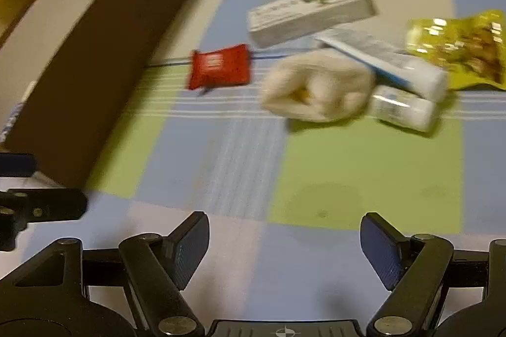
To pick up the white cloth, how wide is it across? 5.9 centimeters.
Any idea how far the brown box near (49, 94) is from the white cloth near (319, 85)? 26.1 centimeters.
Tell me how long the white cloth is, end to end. 9.1 centimeters.
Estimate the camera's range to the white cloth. 28.6 centimeters.
